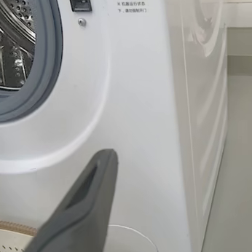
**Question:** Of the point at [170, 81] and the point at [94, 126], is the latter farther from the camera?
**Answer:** Yes

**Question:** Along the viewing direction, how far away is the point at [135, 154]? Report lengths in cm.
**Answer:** 44.6

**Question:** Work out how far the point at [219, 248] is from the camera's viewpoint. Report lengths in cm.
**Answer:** 62.8

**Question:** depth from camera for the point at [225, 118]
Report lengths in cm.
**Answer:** 82.5

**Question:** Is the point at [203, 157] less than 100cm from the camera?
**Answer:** Yes

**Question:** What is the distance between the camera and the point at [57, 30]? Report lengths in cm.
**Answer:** 40.5

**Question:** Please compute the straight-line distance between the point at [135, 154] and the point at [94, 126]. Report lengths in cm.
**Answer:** 5.9

